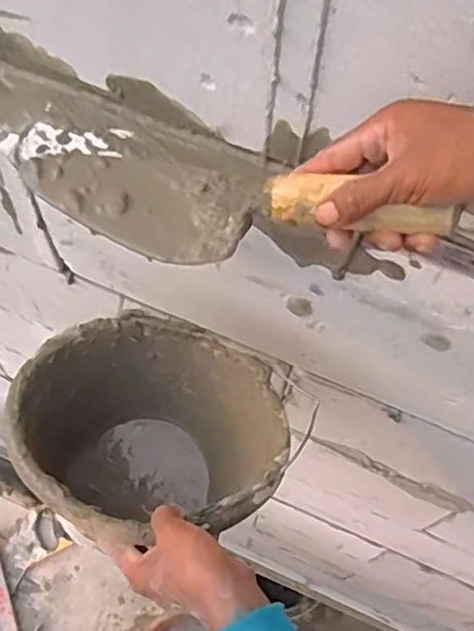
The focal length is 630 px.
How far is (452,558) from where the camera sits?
3.633ft

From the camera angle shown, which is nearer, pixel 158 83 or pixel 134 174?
pixel 134 174

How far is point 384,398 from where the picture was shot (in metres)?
0.732

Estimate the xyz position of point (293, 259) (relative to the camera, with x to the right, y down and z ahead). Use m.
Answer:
(0.048, -0.039, 0.596)

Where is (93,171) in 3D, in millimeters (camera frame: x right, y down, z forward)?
(-114, -102, 533)

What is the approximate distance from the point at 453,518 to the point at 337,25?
712mm

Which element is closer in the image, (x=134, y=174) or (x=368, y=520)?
(x=134, y=174)

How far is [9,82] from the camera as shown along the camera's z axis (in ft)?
2.224

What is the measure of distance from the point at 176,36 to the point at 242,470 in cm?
38.0

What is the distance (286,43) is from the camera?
530 millimetres

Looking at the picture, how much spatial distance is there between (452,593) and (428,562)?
0.690ft

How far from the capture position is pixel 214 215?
50.9 cm

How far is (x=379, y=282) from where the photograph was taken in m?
0.582

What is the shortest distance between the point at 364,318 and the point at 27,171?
0.317 meters

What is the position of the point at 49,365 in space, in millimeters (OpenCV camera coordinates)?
(-173, 52, 577)

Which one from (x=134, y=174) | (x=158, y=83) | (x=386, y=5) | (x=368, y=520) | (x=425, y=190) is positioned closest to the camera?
(x=425, y=190)

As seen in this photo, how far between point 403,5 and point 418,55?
3.4cm

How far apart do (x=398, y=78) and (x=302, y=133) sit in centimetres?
9.7

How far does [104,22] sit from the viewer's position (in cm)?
58.8

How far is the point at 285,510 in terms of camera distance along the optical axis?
51.53 inches

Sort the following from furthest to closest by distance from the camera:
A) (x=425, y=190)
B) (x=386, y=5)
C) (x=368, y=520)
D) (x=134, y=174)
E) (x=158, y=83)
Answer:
1. (x=368, y=520)
2. (x=158, y=83)
3. (x=134, y=174)
4. (x=386, y=5)
5. (x=425, y=190)

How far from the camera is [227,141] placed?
640 mm

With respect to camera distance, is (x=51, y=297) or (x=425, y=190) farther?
(x=51, y=297)
